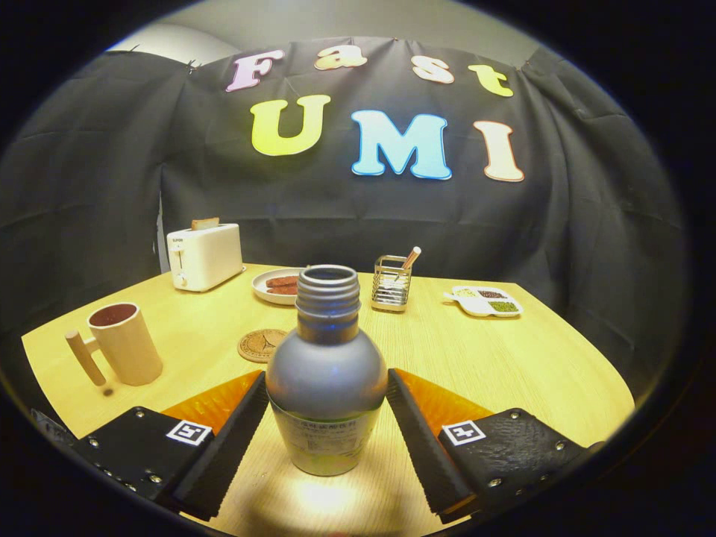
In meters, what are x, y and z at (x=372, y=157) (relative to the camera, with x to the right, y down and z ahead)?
(0.056, -0.405, 0.707)

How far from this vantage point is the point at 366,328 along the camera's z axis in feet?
1.278

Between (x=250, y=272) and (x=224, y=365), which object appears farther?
(x=250, y=272)

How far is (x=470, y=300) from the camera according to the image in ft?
1.580

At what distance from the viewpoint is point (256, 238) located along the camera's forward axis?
0.847 metres

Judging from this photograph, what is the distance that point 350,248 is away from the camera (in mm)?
791

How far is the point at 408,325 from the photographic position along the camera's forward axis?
1.319ft

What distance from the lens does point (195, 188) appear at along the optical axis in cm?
85.3

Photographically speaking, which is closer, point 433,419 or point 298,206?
point 433,419

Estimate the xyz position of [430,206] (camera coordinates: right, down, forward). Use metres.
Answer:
(0.228, -0.221, 0.714)

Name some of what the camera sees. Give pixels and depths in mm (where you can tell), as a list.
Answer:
- table (517, 358): 287 mm
- wire holder (391, 283)
- toaster (204, 256): 515 mm
- cup (122, 344)
- round coaster (261, 344): 315 mm
- plate (278, 298): 459 mm

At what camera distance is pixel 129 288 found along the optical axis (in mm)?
552

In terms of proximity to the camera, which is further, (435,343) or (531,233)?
(531,233)

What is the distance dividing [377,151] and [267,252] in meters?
0.560

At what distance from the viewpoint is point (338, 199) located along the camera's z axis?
29.99 inches

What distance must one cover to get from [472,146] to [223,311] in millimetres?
879

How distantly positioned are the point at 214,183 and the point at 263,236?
1.205ft

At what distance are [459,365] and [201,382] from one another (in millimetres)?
334
